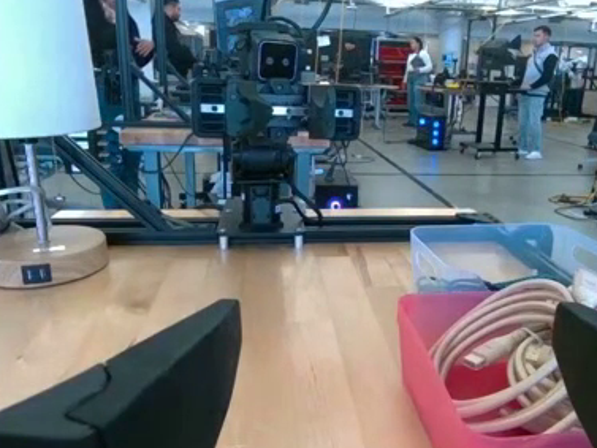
- the spot at (x=341, y=121) z distance from camera: 60.4 cm
- the spot at (x=466, y=72) z distance from camera: 493.2 cm
- the spot at (x=203, y=356) z distance from camera: 8.7 cm
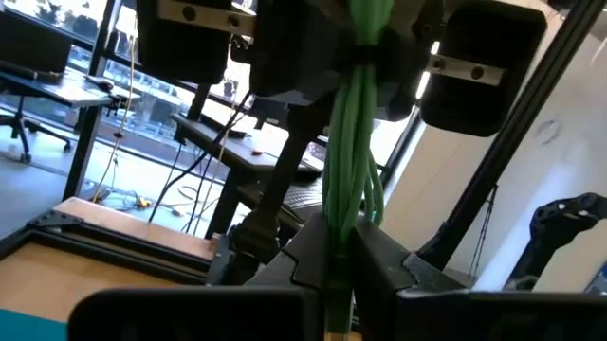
- the spot at (x=141, y=153) z distance from camera: 294.3 cm
- the spot at (x=188, y=134) z distance from camera: 111.5 cm
- the spot at (x=16, y=64) z distance from camera: 150.3 cm
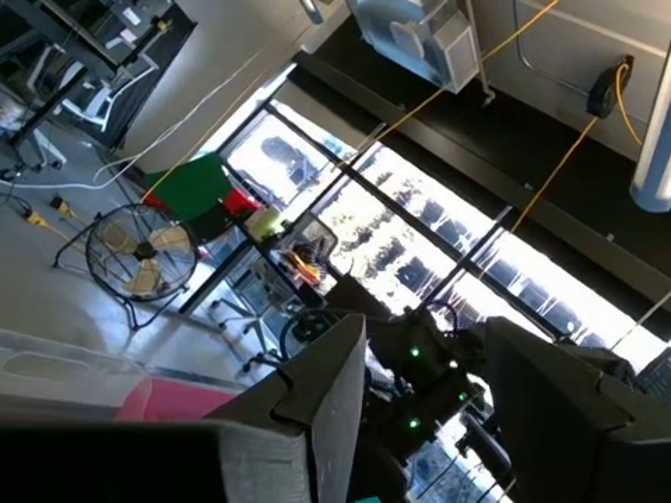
- the spot at (x=141, y=158) z distance from camera: 420.3 cm
- the spot at (x=171, y=393) z distance from camera: 44.4 cm
- the spot at (x=642, y=275) z distance from camera: 291.5 cm
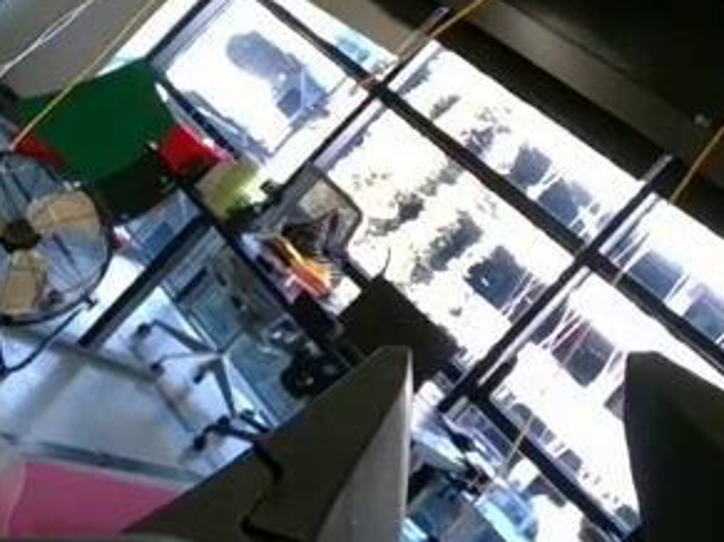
- the spot at (x=635, y=259) z distance from camera: 348.7 cm
- the spot at (x=73, y=259) z distance from camera: 265.6 cm
- the spot at (x=650, y=120) z distance from camera: 347.0 cm
